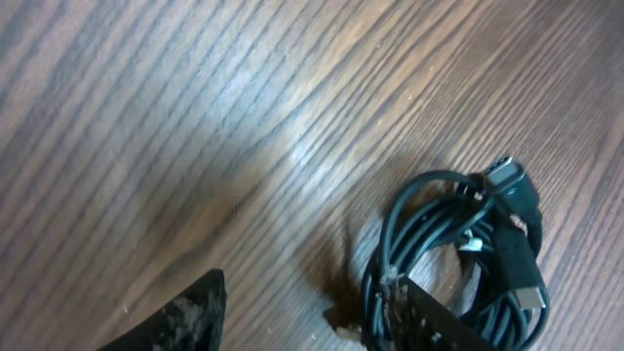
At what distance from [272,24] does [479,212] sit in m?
0.129

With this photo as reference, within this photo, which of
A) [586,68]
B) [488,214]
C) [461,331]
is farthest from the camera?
[586,68]

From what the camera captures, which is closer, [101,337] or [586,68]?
[101,337]

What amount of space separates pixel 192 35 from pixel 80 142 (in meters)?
0.065

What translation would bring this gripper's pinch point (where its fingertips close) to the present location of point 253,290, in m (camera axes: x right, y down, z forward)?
(-0.027, 0.020, 0.054)

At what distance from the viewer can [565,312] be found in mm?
195

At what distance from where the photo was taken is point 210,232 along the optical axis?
0.144 metres

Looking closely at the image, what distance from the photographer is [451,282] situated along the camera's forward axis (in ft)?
0.573

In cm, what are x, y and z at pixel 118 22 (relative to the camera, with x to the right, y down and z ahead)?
(-8.1, -6.4, 13.1)

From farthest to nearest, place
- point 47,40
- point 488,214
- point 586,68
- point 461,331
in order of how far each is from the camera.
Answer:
1. point 586,68
2. point 488,214
3. point 47,40
4. point 461,331

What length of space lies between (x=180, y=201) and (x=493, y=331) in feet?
0.528

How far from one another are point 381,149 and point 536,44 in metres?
0.113

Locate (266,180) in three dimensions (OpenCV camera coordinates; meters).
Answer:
(-0.022, 0.002, 0.148)

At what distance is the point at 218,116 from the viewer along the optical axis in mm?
142

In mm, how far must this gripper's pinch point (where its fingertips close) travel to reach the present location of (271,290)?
63

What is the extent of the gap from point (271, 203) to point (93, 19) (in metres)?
0.106

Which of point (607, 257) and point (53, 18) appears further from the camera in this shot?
point (607, 257)

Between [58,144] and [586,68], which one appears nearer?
[58,144]

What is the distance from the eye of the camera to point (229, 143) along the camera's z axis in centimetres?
14.3

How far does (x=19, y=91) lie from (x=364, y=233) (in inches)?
6.29

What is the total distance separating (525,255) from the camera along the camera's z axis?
14.5cm

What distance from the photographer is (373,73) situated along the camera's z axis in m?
0.157

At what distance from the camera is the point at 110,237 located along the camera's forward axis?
0.441ft

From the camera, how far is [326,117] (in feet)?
0.501

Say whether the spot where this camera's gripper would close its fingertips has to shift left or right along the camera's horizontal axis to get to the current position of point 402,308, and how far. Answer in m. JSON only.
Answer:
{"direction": "right", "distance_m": 0.025}

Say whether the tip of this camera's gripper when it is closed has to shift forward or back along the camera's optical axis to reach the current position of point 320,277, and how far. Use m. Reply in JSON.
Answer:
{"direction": "forward", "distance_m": 0.062}

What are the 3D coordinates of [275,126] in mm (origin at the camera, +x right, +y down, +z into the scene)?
(-17, -23, 148)
